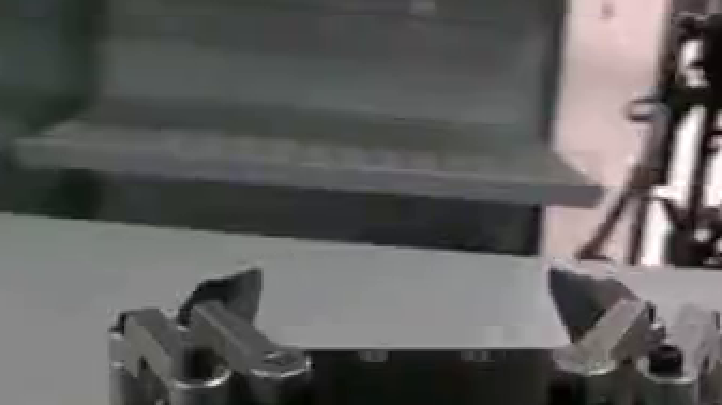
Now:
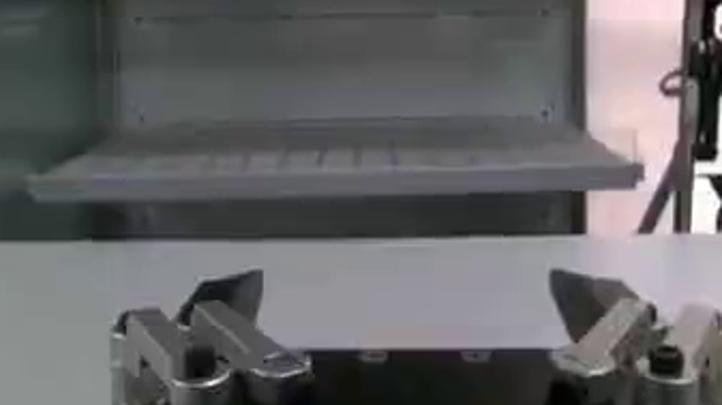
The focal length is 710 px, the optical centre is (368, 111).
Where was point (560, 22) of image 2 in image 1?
[539, 40]
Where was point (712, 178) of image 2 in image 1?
[664, 203]
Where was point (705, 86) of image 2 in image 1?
[665, 118]
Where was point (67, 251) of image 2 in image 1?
[83, 227]
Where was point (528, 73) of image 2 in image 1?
[503, 86]
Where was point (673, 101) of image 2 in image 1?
[639, 127]
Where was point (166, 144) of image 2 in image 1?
[150, 118]
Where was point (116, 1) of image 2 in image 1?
out of view
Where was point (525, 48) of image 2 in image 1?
[504, 61]
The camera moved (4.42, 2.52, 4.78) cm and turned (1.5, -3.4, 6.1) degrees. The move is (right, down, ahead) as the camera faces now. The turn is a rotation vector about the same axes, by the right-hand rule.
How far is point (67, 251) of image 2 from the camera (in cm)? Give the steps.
Same point in image 1: (83, 227)
Lens distortion: small
With the camera's turn undone = (83, 227) rotated by (-1.5, 3.4, -6.1) degrees = (144, 270)
Shift in x = 144 − 67 = 77 px
Pixels from centre = 144 − 368 = -224 px
Depth = (focal length × move right − pixels from centre × move ahead) / shift = (710 × 4.42 − (-224) × 4.78) / 77 = (3138.2 − (-1070.72)) / 77 = 4208.92 / 77 = 54.7 cm
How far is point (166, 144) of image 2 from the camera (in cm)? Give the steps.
Same point in image 1: (150, 118)
Lens distortion: small
With the camera's turn undone = (150, 118) rotated by (-1.5, 3.4, -6.1) degrees = (198, 157)
Shift in x = 198 − 166 = 32 px
Pixels from centre = 198 − 368 = -170 px
Depth = (focal length × move right − pixels from centre × move ahead) / shift = (710 × 4.42 − (-170) × 4.78) / 32 = (3138.2 − (-812.6)) / 32 = 3950.8 / 32 = 123.5 cm
